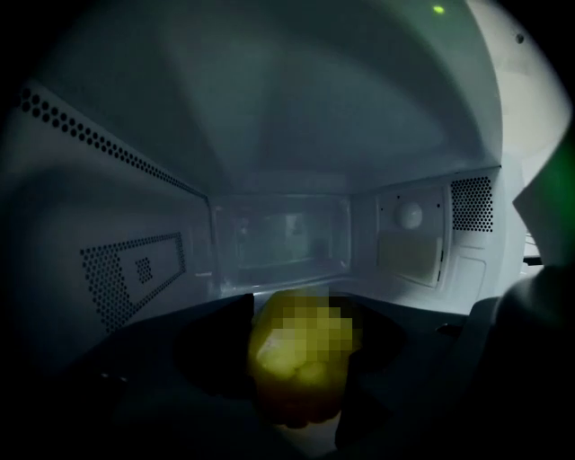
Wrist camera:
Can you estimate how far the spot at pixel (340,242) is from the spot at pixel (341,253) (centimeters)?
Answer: 2.9
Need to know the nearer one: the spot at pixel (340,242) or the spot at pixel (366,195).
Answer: spot at pixel (366,195)
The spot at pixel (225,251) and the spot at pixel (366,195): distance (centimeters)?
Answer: 28.9
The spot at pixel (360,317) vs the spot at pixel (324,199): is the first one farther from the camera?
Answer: no
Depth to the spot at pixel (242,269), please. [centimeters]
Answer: 24.9
